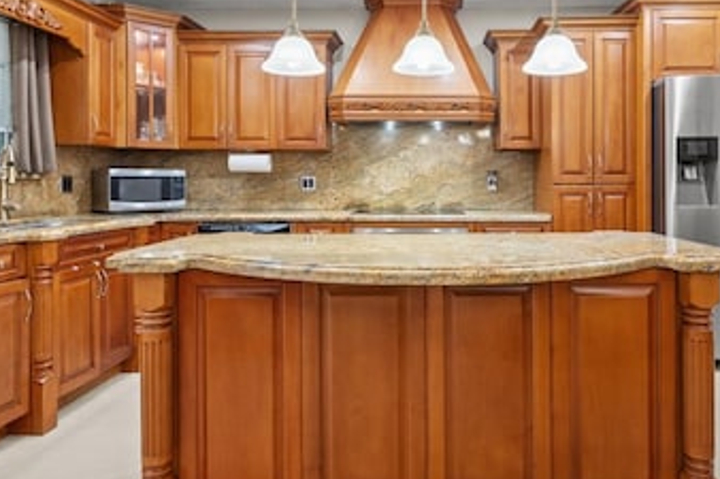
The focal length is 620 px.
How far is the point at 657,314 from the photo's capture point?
1978 mm

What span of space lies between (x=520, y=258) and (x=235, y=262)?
874 mm

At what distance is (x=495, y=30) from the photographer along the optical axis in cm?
455

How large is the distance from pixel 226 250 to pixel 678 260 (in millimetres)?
1459

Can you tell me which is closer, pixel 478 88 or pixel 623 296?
pixel 623 296

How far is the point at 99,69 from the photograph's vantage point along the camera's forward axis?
4262mm

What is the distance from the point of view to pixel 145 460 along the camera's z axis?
2.12 meters

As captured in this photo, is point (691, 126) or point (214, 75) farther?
point (214, 75)

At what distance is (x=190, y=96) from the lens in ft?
15.7

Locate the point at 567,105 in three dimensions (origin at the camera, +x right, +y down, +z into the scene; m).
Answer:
(1.45, -0.94, 4.12)

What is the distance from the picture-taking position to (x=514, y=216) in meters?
4.23

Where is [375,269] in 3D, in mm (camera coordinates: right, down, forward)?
(52, 79, 1798)

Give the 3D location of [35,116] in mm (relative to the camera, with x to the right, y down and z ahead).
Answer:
(-1977, -778, 3951)

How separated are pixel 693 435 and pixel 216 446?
1546 millimetres

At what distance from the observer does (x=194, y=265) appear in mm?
2031

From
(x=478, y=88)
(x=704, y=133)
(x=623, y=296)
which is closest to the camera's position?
(x=623, y=296)

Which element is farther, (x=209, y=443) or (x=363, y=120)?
(x=363, y=120)

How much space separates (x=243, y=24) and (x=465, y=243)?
11.6ft

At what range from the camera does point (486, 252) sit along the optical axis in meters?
2.07

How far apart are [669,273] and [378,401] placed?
1.05 metres

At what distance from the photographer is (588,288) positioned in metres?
1.99

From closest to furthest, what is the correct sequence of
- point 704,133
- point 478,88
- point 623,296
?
point 623,296 < point 704,133 < point 478,88

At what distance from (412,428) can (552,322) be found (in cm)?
58
